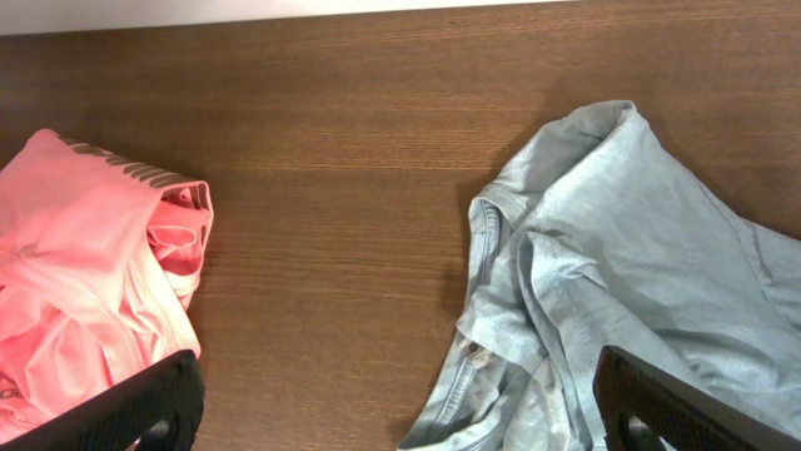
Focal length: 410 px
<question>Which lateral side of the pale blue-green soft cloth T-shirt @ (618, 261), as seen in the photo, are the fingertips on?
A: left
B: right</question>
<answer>A</answer>
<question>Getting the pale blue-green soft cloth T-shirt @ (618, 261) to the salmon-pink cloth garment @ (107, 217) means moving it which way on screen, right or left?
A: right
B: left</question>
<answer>B</answer>
